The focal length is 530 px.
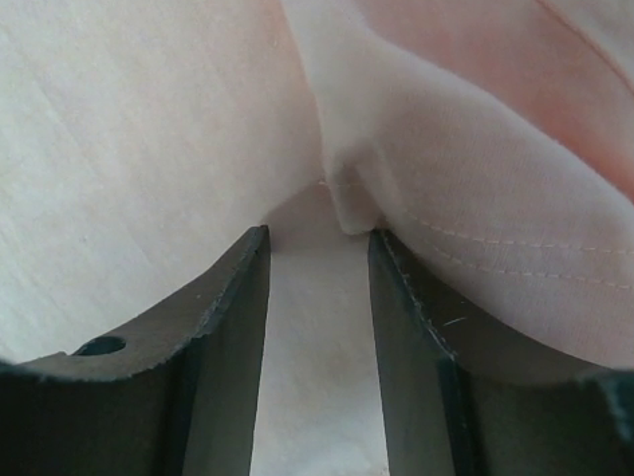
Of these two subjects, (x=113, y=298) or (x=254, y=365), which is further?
(x=113, y=298)

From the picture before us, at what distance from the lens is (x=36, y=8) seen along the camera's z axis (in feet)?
0.42

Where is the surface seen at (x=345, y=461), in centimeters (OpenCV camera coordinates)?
(0.9, 7.4, 17.2)

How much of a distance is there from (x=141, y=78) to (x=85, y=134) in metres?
0.02

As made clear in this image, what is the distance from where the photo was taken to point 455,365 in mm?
65

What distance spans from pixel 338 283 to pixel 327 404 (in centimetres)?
4.2

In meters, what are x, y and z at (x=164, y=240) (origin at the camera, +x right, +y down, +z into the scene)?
(-0.043, 0.001, 0.147)

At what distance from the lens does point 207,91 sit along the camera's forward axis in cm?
13.3

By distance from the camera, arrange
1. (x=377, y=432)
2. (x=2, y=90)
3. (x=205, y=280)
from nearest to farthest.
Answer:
1. (x=205, y=280)
2. (x=2, y=90)
3. (x=377, y=432)

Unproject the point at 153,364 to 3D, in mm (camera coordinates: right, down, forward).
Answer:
(-19, 15, 60)

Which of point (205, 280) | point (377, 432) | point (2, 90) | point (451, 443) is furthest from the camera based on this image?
point (377, 432)

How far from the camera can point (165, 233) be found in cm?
14.7

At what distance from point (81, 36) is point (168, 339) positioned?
0.09m

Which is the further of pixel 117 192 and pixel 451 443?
pixel 117 192

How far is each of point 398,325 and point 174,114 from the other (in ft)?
0.26

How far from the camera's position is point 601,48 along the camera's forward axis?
12.6cm

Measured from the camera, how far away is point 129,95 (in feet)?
0.44

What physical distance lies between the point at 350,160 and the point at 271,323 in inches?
2.15

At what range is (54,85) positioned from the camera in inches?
5.30

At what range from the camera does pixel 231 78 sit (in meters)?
0.13

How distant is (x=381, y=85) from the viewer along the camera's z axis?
0.12m

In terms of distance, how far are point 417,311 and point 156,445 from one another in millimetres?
46
